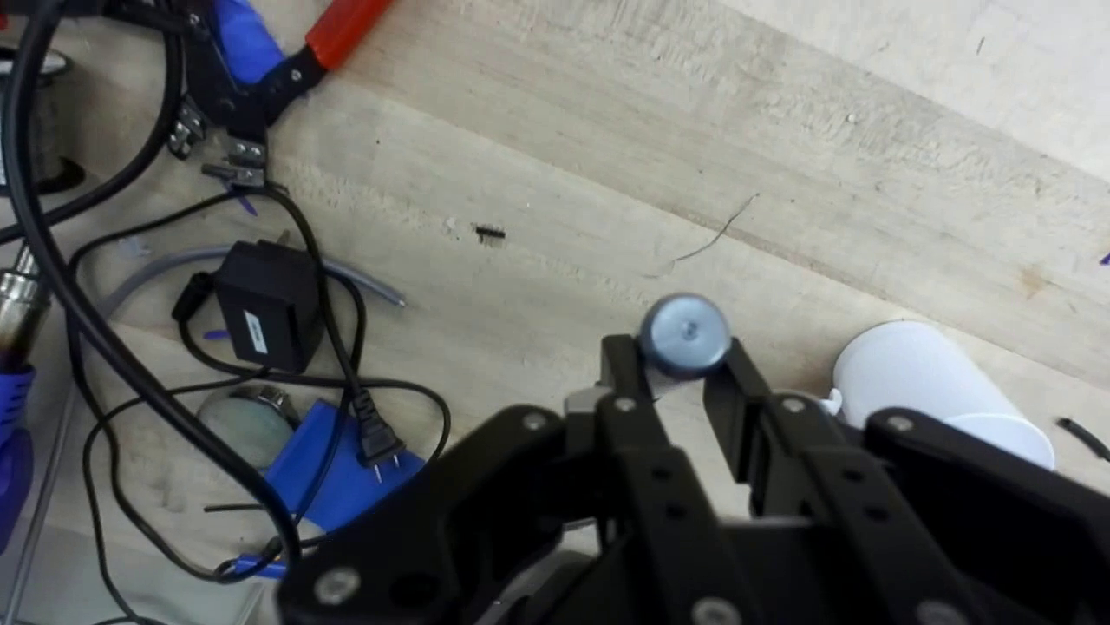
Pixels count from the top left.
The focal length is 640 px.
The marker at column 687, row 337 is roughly 22 mm across.
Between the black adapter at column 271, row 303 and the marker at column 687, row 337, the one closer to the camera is the marker.
